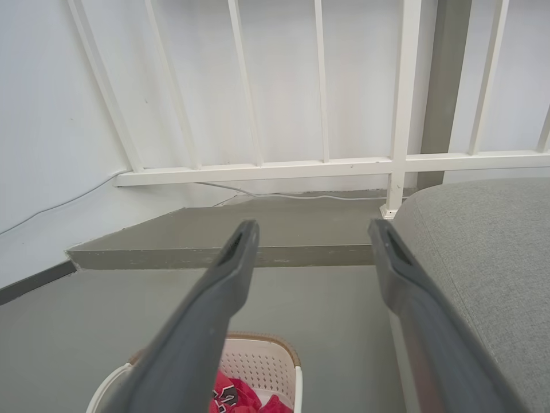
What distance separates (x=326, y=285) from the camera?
0.724 meters

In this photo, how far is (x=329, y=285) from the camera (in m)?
0.726

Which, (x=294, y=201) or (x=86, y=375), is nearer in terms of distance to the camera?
(x=86, y=375)

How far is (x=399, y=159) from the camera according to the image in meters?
0.742

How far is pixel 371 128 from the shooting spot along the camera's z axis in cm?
95.3

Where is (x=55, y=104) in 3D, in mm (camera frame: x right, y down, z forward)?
(-573, -267, 772)

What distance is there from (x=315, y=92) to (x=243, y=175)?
37.8cm

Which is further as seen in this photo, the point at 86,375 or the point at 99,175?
the point at 99,175

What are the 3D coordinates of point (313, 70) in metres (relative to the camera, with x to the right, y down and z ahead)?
(0.125, -0.438, 0.896)

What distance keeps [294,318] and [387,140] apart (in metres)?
0.681

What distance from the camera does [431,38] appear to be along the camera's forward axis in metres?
0.805

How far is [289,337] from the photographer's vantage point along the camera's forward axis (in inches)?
24.28

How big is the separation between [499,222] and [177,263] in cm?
80.4

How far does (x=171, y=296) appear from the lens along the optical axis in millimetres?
786

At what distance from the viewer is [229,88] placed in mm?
954

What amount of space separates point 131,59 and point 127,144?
0.241 metres

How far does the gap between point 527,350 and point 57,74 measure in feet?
3.417

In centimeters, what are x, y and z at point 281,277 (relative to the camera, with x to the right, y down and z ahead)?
(1.9, 19.5, 77.6)

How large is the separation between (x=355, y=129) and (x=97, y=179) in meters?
0.839

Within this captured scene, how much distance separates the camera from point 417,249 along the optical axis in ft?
1.219
